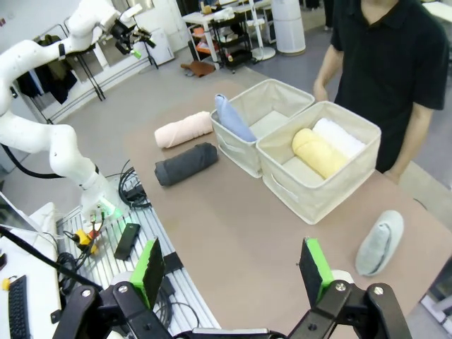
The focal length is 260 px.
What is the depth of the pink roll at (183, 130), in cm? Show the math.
Physical span ≈ 7.8 cm
Edges: (180, 120), (187, 140)
Span in the image = √((187 − 180)² + (140 − 120)²) = 21 px
Distance = focal length × physical span / span in the image = 260 × 7.8 / 21 = 96.6 cm
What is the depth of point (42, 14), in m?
2.559
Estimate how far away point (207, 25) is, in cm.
268.6
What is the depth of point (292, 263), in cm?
57.0
